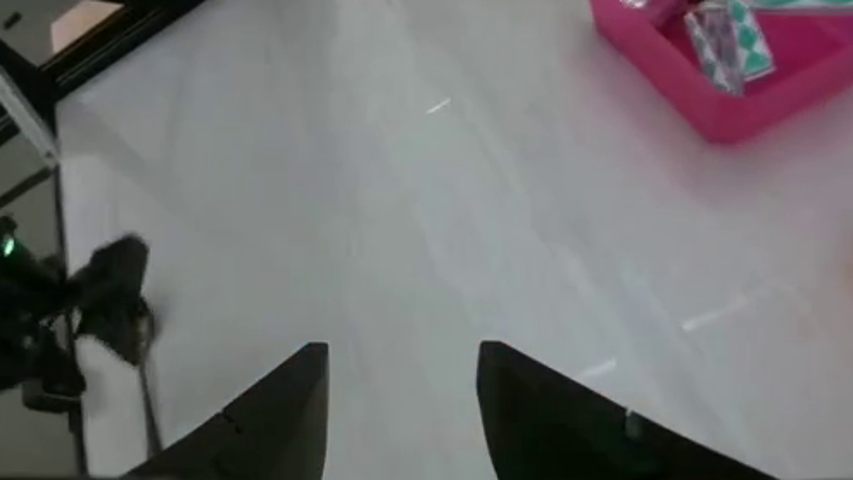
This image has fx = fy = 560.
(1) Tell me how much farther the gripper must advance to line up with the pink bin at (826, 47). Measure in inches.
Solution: 11.3 in
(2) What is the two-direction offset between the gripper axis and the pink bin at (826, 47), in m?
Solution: Right: 0.297 m / up: 0.063 m
